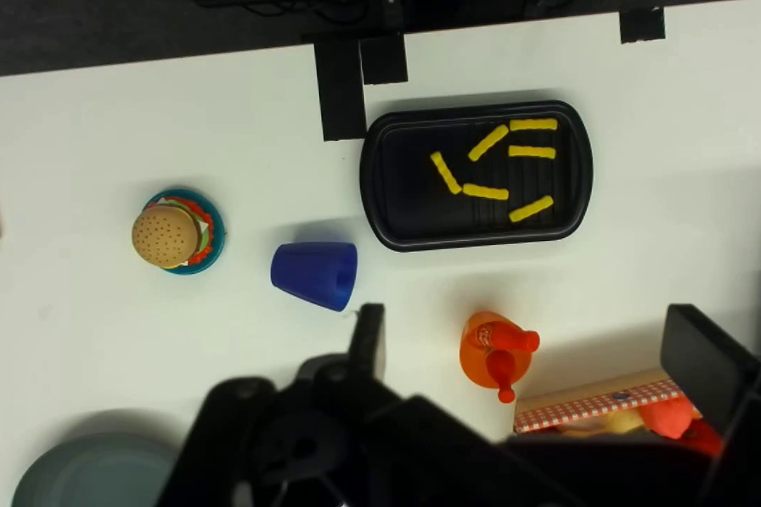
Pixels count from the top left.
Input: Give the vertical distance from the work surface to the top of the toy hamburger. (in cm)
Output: Measured up from the work surface, the highest point of the toy hamburger is at 6.4 centimeters.
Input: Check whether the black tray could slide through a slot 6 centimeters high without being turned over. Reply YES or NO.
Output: YES
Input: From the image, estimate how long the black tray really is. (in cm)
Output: A ruler laid along the black tray would read about 25.8 centimeters.
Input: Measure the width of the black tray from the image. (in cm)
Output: The span of the black tray from edge to edge is 15.2 centimeters.
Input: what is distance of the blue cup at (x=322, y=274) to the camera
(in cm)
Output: The photo places the blue cup at (x=322, y=274) at a depth of 54.7 centimeters.
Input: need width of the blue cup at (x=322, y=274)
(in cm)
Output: To grasp the blue cup at (x=322, y=274), the gripper must open about 6.5 centimeters.
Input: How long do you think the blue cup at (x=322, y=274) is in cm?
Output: The actual length of the blue cup at (x=322, y=274) is close to 9.5 centimeters.
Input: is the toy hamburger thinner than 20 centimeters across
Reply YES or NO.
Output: YES
